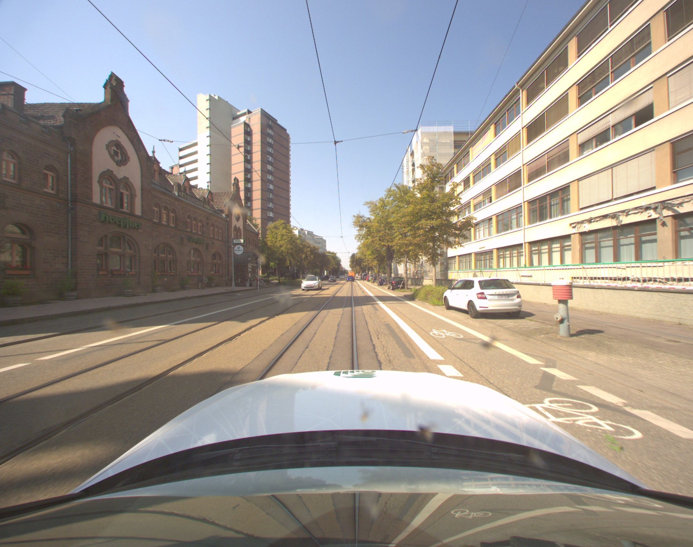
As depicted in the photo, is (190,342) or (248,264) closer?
(190,342)

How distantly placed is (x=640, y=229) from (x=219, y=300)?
91.0 ft

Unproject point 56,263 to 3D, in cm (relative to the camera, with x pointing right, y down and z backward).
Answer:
(-1503, -45, -1320)

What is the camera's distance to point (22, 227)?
1208 cm

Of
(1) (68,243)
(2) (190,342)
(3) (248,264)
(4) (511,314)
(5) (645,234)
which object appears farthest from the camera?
(3) (248,264)

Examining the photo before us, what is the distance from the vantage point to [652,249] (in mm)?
16036

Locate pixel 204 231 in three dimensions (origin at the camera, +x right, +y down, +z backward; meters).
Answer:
(-15.04, -4.10, -26.64)

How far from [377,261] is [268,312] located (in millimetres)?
38298

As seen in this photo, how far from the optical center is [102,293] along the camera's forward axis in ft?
49.5

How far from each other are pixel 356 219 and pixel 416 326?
2733 centimetres

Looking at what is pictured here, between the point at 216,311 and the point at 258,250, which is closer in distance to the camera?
the point at 216,311

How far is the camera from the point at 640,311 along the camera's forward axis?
8.08m

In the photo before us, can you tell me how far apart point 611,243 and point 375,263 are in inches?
1327

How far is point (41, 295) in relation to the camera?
1248 cm

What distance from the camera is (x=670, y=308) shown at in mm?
7305

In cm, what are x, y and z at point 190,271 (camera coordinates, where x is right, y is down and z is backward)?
(-1512, -6, -2438)

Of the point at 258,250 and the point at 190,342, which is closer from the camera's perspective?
the point at 190,342

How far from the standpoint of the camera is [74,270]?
13.8 m

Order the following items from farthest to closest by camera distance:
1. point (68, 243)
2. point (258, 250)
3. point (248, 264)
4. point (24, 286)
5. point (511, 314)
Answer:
point (258, 250) > point (248, 264) > point (68, 243) > point (24, 286) > point (511, 314)

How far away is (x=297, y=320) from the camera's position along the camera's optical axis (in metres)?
9.00

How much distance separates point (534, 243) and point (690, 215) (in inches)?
474

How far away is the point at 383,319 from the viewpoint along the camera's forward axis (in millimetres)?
8829

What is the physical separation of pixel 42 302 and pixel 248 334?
13441 mm
